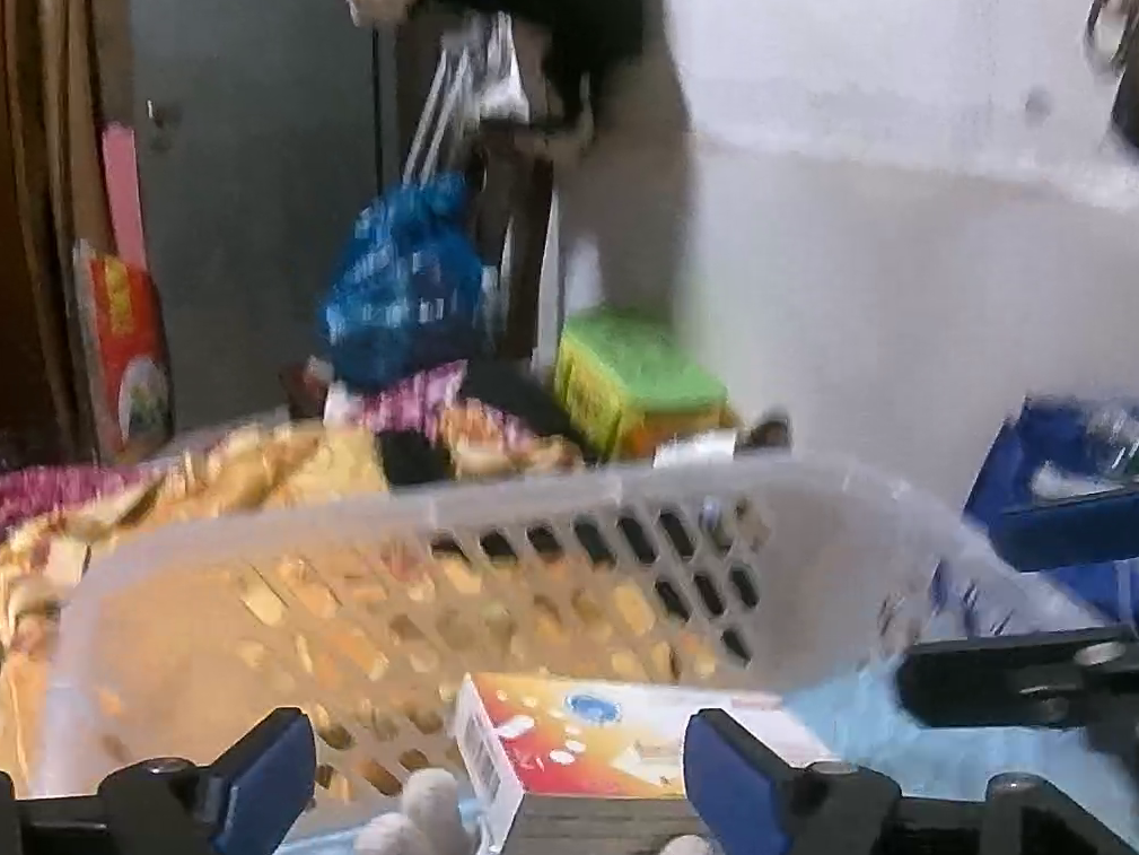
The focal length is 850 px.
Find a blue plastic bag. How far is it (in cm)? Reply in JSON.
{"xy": [400, 305], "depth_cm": 142.7}
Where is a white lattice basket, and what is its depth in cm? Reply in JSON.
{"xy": [758, 570], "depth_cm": 30.4}
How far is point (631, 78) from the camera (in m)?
1.17
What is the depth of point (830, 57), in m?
0.82
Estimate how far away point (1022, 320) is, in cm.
69.3
